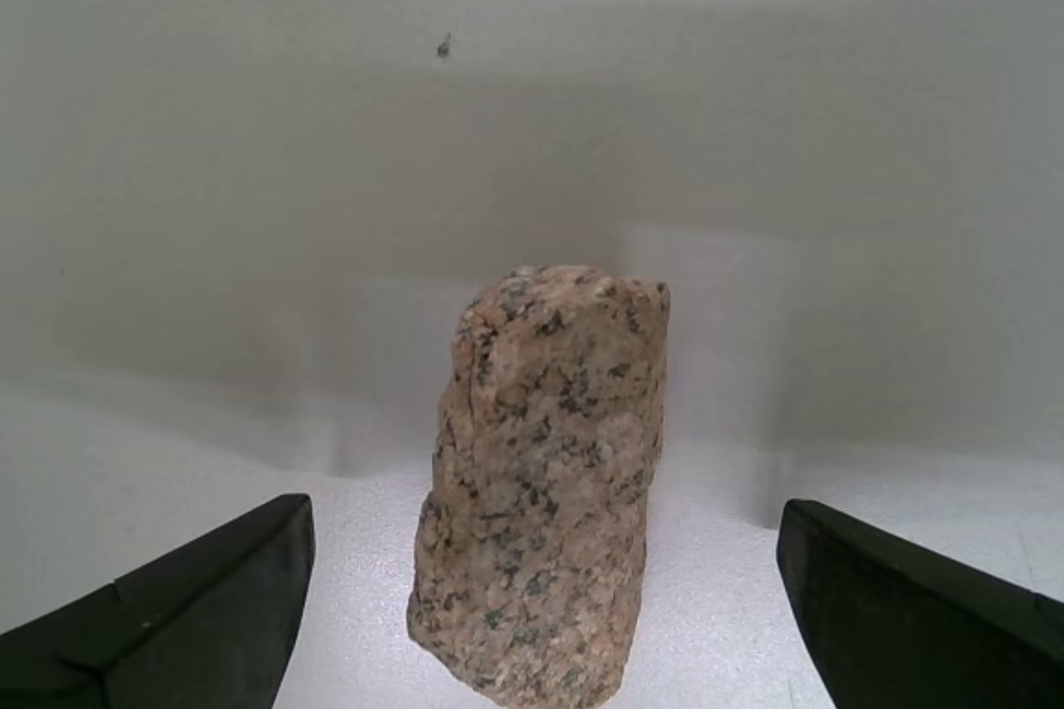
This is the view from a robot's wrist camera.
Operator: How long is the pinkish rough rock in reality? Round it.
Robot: 6 cm
